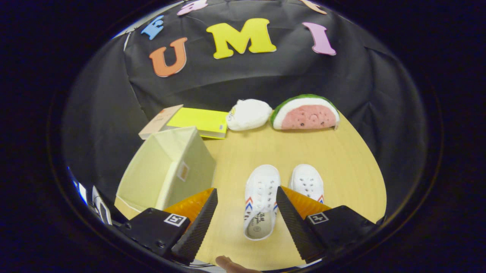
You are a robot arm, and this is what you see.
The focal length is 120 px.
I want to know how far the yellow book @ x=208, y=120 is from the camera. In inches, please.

20.6 in

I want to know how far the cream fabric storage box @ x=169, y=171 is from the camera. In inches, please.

14.3 in

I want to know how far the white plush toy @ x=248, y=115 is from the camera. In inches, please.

18.2 in

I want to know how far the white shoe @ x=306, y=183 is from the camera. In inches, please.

9.8 in

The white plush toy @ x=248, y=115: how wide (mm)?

183 mm

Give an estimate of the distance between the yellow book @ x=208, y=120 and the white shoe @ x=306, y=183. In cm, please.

47.1 cm

